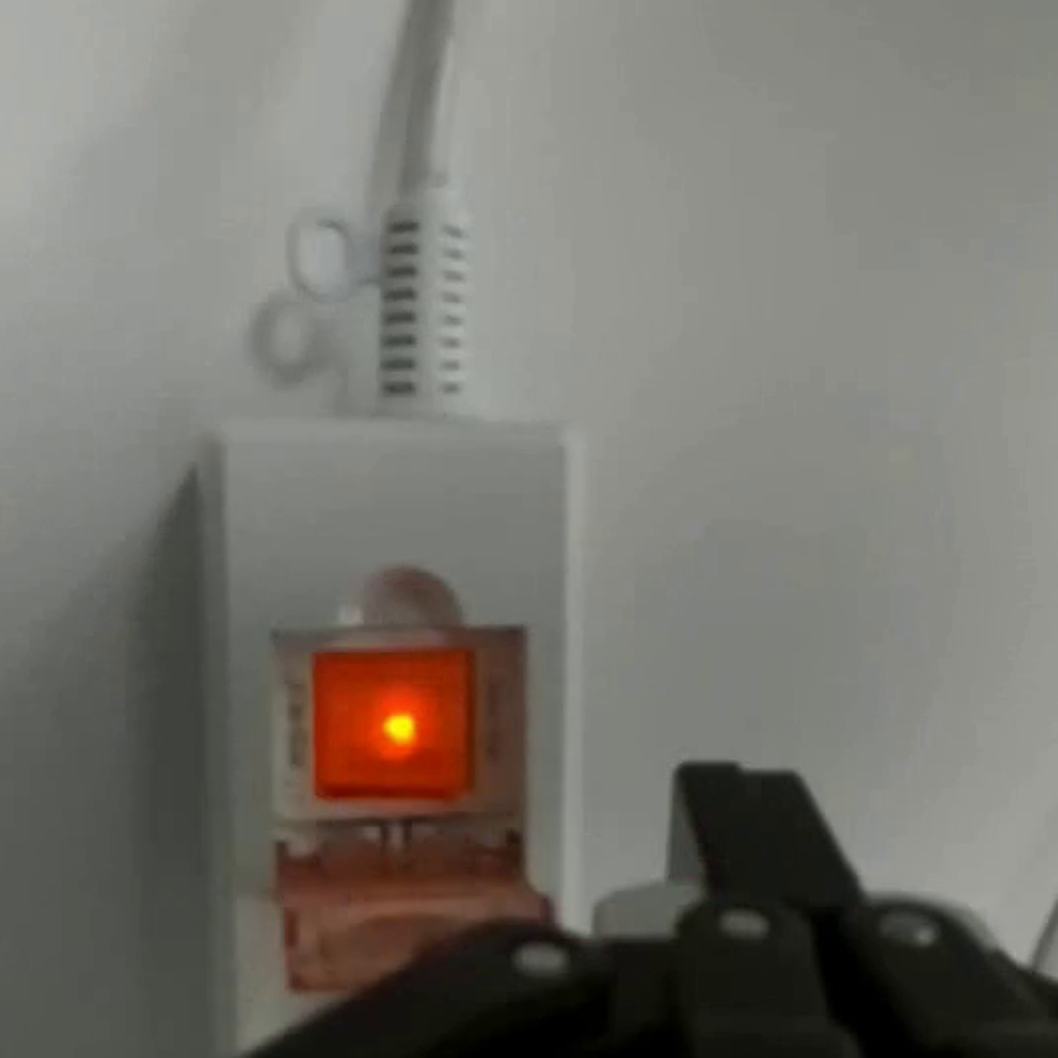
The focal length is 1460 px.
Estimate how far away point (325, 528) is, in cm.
17.9
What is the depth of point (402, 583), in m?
0.183
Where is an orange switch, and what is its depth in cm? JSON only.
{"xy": [390, 693], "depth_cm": 18.4}
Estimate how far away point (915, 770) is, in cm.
24.1
